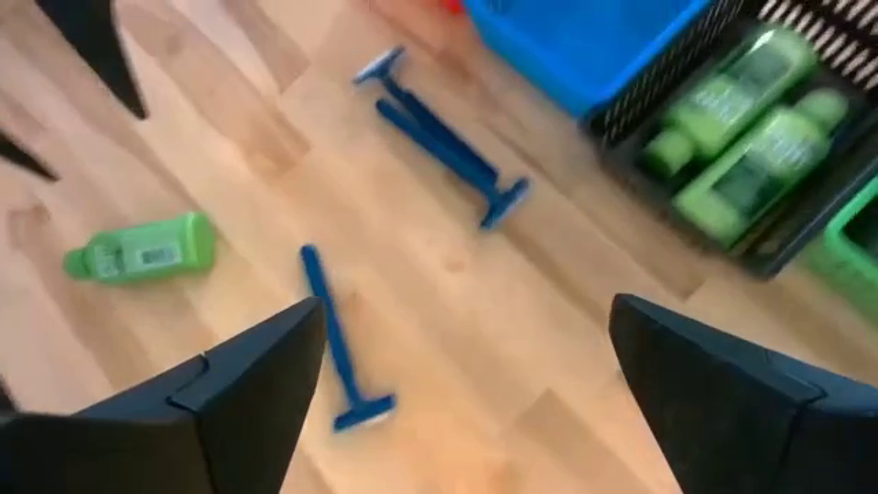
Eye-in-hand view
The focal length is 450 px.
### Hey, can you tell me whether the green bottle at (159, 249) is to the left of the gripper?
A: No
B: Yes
B

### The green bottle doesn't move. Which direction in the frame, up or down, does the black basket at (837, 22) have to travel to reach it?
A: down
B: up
A

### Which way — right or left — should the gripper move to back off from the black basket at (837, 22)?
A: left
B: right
A

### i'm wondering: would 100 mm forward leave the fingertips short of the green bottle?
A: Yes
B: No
A

